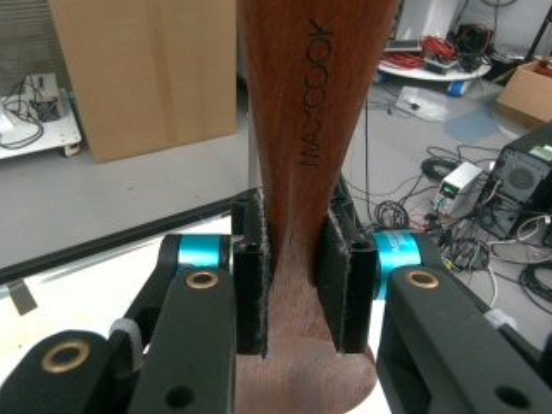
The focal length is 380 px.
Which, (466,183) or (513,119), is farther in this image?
(513,119)

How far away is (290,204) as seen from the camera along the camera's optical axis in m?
0.085

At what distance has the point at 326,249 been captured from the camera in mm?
91

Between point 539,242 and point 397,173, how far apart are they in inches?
24.70

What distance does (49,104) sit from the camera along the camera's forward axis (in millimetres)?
1777

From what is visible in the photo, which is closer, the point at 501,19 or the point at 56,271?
the point at 56,271

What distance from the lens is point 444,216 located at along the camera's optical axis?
62.36 inches

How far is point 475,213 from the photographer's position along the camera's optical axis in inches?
60.73

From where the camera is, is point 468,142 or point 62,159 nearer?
point 62,159

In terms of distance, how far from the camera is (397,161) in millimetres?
1941

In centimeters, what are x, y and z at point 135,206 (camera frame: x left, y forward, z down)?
(57.3, 149.1, -0.3)

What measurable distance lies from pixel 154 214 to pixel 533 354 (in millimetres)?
1493

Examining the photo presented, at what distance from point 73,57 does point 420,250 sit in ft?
5.425

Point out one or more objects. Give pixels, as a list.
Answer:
- brown wooden utensil handle (316,130)

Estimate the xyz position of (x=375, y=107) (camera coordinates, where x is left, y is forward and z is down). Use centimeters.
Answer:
(-61.7, 239.4, -62.2)

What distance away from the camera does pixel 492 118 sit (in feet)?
7.817

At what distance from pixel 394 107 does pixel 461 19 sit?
1.240m

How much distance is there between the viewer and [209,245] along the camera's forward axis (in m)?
0.085
